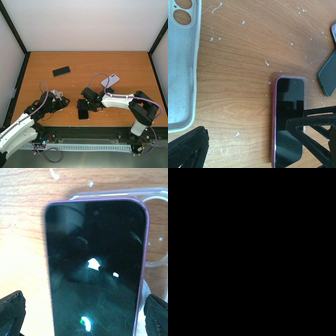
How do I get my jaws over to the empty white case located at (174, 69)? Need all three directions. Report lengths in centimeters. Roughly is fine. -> I'd say 10 cm left, 3 cm up and 6 cm forward.
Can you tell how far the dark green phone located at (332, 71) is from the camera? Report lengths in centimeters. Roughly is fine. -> 34 cm.
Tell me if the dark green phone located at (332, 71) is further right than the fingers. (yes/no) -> yes
